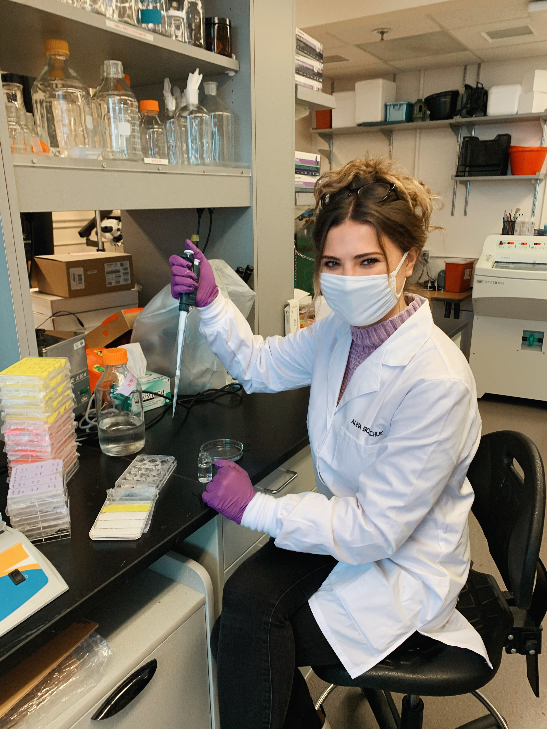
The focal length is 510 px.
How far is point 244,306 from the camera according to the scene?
1600 mm

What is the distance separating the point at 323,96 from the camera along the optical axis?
2004 millimetres

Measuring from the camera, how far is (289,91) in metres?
1.72

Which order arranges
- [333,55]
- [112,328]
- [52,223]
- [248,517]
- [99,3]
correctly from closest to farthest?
[248,517] → [99,3] → [112,328] → [52,223] → [333,55]

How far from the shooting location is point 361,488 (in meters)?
0.94

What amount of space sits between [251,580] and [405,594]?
0.96 ft

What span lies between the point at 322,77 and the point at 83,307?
149cm

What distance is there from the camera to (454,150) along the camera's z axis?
417 cm

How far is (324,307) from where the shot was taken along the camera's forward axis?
5.99 ft

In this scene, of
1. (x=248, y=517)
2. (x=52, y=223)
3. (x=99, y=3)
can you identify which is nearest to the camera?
(x=248, y=517)

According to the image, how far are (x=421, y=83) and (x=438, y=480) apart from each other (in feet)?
13.9

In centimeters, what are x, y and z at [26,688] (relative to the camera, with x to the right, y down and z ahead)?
(-35, 46, 72)

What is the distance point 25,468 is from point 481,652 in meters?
0.91

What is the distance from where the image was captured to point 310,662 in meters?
0.98

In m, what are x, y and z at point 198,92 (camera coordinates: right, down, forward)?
(-0.23, -0.82, 1.55)

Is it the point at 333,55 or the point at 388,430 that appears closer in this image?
the point at 388,430

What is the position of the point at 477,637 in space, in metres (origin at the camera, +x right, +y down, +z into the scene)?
(0.38, 0.51, 0.95)

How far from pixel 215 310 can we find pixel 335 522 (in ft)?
2.04

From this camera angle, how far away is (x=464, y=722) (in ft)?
4.66

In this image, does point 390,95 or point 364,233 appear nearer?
point 364,233

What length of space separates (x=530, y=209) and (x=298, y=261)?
2604 mm

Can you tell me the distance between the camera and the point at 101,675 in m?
0.79

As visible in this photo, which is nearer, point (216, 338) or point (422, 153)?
point (216, 338)
